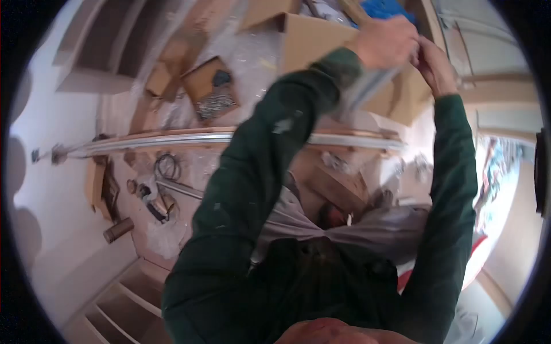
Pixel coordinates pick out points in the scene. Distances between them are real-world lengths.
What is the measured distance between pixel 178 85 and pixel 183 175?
39.2 cm

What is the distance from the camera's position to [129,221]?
0.782m

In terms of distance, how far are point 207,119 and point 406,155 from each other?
0.807 meters

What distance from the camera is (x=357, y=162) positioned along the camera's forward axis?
0.603 m

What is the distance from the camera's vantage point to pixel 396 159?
0.583 m

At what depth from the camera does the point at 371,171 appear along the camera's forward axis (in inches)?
23.81

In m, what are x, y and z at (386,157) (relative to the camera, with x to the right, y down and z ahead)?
(0.416, -0.060, 0.588)

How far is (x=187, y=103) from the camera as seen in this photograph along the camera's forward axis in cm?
61.3

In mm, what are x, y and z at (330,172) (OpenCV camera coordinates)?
(198, 0, 644)

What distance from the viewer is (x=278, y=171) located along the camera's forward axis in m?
0.247

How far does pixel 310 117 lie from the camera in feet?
0.801

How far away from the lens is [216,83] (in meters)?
0.591

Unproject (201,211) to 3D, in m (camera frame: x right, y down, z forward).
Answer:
(-0.093, 0.047, 0.197)

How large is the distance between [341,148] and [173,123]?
26.26 inches

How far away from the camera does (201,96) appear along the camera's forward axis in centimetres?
60.4
